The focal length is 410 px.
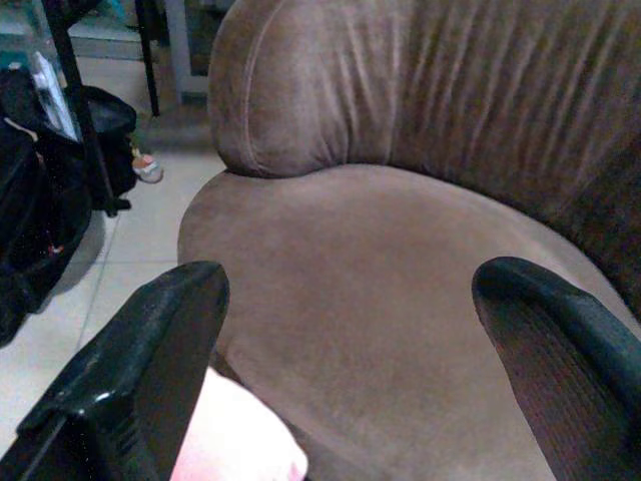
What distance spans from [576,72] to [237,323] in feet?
2.007

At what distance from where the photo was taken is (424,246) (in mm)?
559

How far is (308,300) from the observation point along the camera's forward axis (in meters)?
0.471

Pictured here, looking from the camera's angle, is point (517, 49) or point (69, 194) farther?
point (69, 194)

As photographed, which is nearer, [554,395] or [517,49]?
[554,395]

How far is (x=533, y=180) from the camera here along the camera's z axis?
66.4 cm

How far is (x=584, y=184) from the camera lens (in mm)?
623

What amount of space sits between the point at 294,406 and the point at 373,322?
12.4 centimetres

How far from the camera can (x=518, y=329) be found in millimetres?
85

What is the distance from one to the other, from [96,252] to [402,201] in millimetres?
745

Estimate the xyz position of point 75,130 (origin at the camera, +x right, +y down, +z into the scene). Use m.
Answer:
(-0.585, -0.259, 0.952)

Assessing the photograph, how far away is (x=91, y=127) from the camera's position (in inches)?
36.06

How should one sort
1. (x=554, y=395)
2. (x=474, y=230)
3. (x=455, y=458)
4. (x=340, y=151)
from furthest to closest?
1. (x=340, y=151)
2. (x=474, y=230)
3. (x=455, y=458)
4. (x=554, y=395)

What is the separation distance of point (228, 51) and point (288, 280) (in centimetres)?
34.3

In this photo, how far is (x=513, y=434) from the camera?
1.301ft

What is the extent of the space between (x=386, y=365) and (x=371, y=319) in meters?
0.054

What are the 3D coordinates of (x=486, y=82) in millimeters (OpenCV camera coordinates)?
(268, -254, 647)

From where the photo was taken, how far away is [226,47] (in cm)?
57.6

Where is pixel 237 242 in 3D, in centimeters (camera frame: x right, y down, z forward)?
(-11.1, 0.3, 53.6)

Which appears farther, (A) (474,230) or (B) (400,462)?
(A) (474,230)

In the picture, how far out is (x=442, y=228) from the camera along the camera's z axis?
23.61 inches

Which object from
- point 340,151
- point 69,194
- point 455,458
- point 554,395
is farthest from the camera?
point 69,194

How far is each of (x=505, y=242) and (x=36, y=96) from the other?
1.083m
